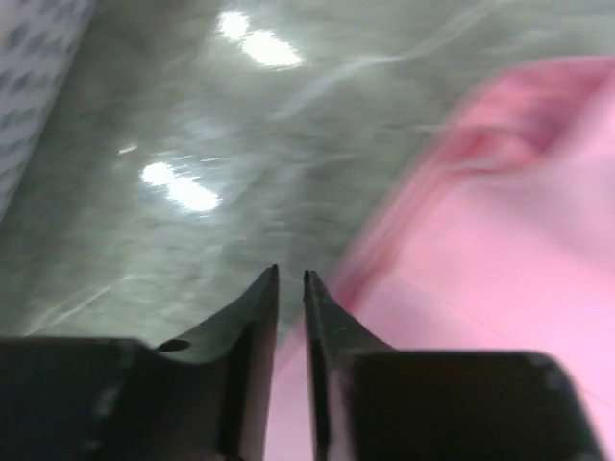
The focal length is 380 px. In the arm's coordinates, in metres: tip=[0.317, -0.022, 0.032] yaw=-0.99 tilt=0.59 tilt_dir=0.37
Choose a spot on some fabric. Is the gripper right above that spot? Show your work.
Fabric: at (41, 31)
Spot straight below the gripper: (286, 258)
Error right in the image ~ -0.076 m
Error up in the image ~ 0.085 m
Image right, in the arm's axes = (cos(yaw), sin(yaw)) = (cos(-0.99), sin(-0.99)) = (0.549, -0.836)
Image up, in the arm's axes = (-sin(yaw), cos(yaw)) = (0.836, 0.549)
Move = error right * image right + error up * image up = -0.076 * (0.549, -0.836) + 0.085 * (0.836, 0.549) = (0.029, 0.110) m
New position = tip + move = (0.317, -0.022) + (0.029, 0.110) = (0.346, 0.088) m
Length of the move = sqrt(0.029**2 + 0.110**2) = 0.114 m
Lined up (within 0.02 m)? 0.114 >= 0.02, so no
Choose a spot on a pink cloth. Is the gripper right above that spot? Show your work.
Pink cloth: at (490, 252)
Spot straight below the gripper: (286, 258)
Error right in the image ~ 0.093 m
Error up in the image ~ 0.002 m
Image right, in the arm's axes = (cos(yaw), sin(yaw)) = (cos(-0.99), sin(-0.99)) = (0.549, -0.836)
Image up, in the arm's axes = (-sin(yaw), cos(yaw)) = (0.836, 0.549)
Move = error right * image right + error up * image up = 0.093 * (0.549, -0.836) + 0.002 * (0.836, 0.549) = (0.053, -0.077) m
New position = tip + move = (0.317, -0.022) + (0.053, -0.077) = (0.370, -0.099) m
Length of the move = sqrt(0.053**2 + (-0.077)**2) = 0.093 m
Lined up (within 0.02 m)? 0.093 >= 0.02, so no
